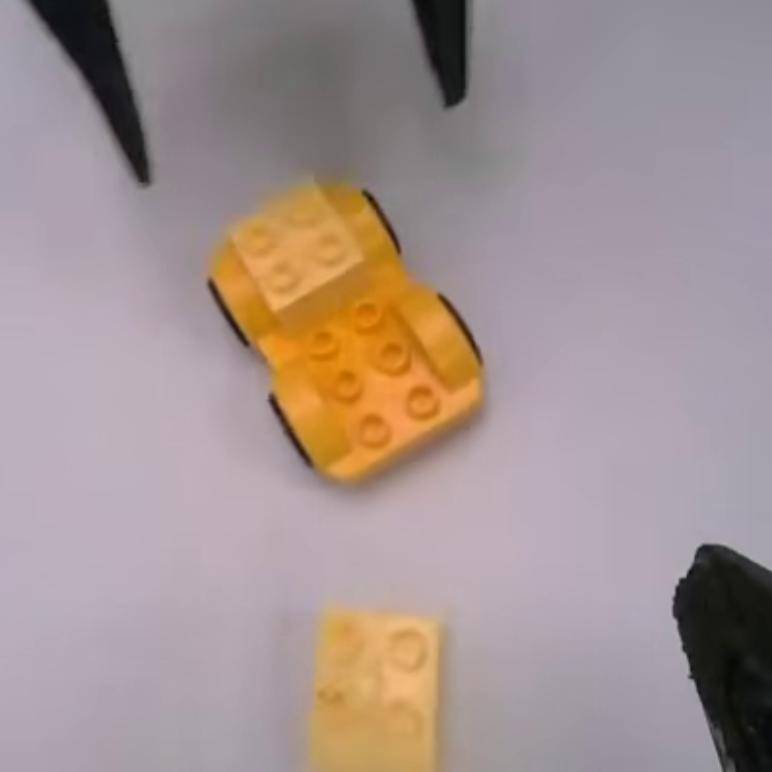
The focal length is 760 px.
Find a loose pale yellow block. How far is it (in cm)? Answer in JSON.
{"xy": [375, 695], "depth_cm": 19.1}
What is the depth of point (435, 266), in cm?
25.6
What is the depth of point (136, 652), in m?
0.227
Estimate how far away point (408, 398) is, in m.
0.217
